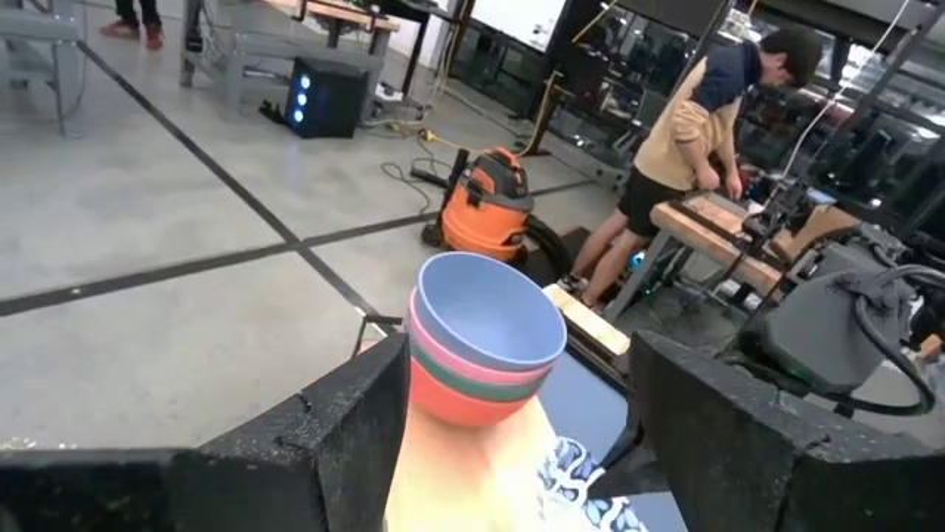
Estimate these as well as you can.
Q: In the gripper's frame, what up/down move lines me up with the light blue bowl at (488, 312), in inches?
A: down 5.8
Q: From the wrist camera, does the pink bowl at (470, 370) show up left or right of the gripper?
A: left
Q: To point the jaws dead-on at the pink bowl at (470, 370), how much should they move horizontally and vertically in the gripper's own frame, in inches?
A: left 0.7, down 6.0
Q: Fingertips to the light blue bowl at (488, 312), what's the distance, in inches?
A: 14.7
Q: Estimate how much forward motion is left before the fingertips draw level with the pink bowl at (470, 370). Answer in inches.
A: 9.4
